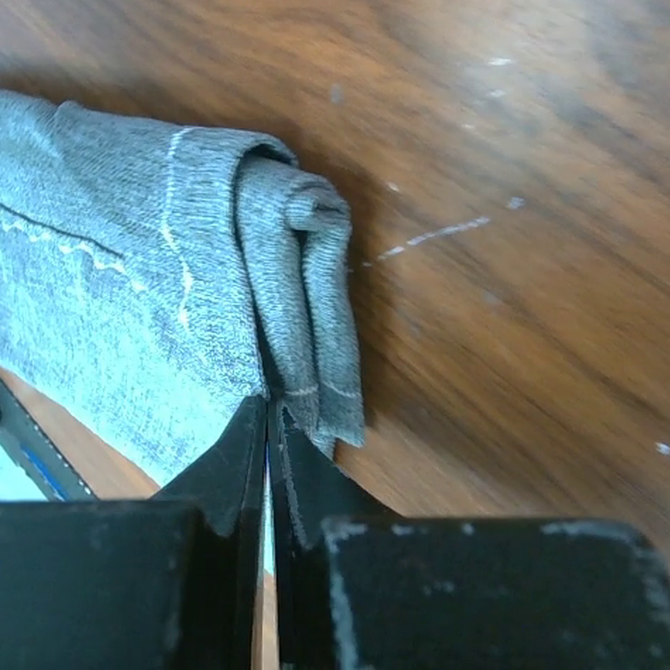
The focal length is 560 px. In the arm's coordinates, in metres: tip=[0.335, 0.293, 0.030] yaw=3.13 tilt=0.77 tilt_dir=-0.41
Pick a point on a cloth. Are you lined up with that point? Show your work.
Cloth: at (138, 243)
Going straight down, the gripper lands at: (311, 375)
Offset right in the picture ~ -0.046 m
Offset up in the picture ~ 0.034 m
Picture right, in the arm's axes = (cos(yaw), sin(yaw)) = (cos(3.13), sin(3.13)) = (-1.000, 0.012)
Picture up, in the arm's axes = (-sin(yaw), cos(yaw)) = (-0.012, -1.000)
Move = offset right * picture right + offset up * picture up = -0.046 * (-1.000, 0.012) + 0.034 * (-0.012, -1.000) = (0.046, -0.035) m
Goal = tip + move = (0.335, 0.293) + (0.046, -0.035) = (0.381, 0.258) m
Distance to move = sqrt(0.046**2 + (-0.035)**2) = 0.058 m
Lined up (within 0.02 m)? 0.058 >= 0.02, so no
